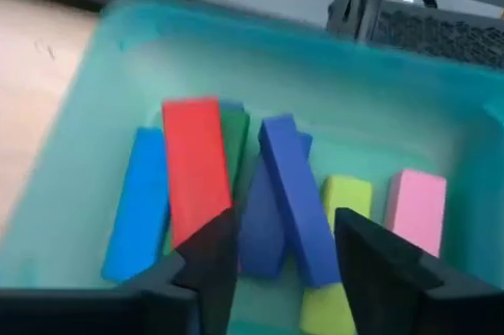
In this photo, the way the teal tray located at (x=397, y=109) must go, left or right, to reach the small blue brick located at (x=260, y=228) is left.
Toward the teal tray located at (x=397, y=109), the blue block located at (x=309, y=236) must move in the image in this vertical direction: up.
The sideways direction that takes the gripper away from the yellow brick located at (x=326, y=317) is left.
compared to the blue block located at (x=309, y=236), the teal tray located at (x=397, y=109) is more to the right in this shot.
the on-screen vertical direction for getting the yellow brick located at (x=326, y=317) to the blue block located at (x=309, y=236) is up
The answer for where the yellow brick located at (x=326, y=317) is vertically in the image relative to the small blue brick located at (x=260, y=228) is down.
